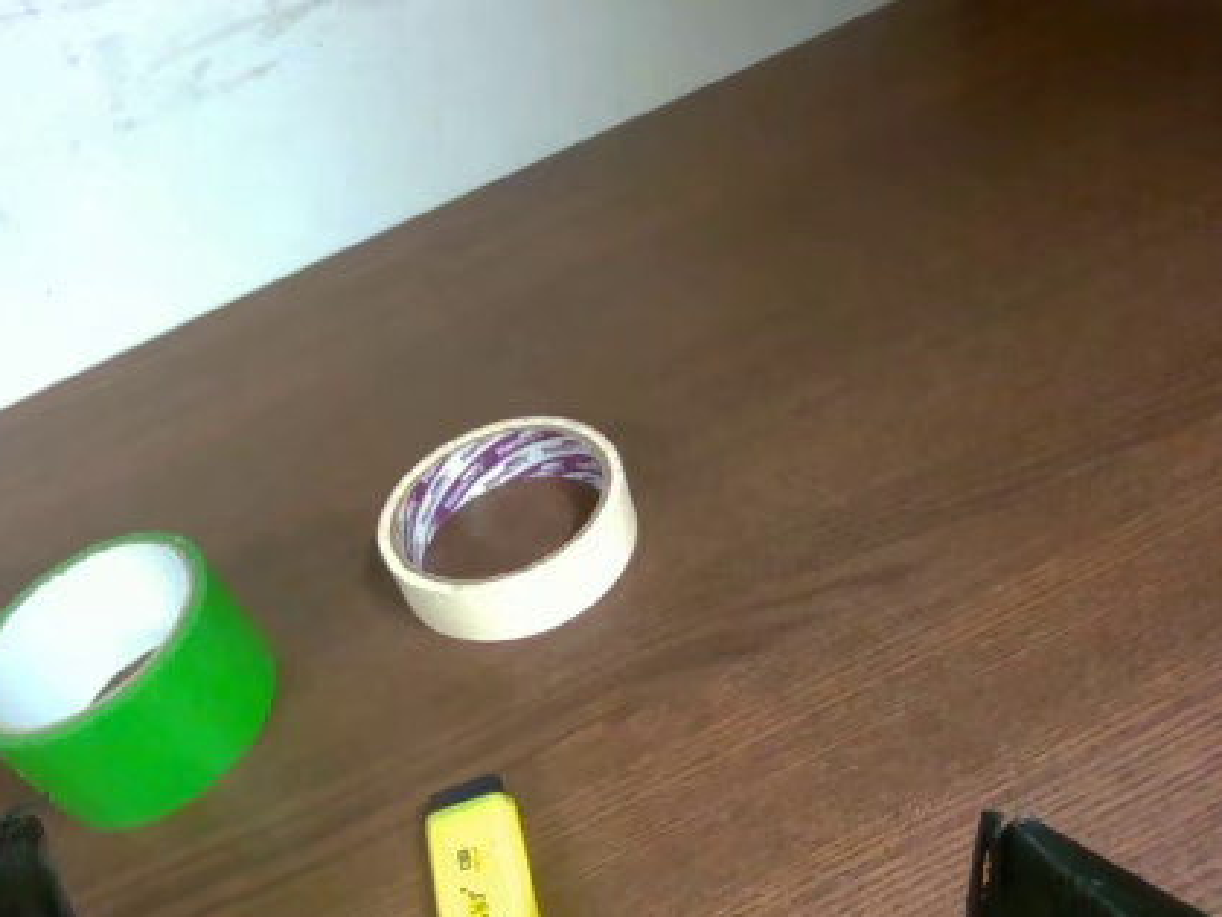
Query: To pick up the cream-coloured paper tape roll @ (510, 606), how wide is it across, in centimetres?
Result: approximately 8.4 cm
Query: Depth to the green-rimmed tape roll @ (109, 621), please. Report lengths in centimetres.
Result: approximately 35.5 cm
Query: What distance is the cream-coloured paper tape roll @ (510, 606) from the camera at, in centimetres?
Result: approximately 31.0 cm
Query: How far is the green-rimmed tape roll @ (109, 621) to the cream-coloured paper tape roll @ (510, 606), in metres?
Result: approximately 0.159 m
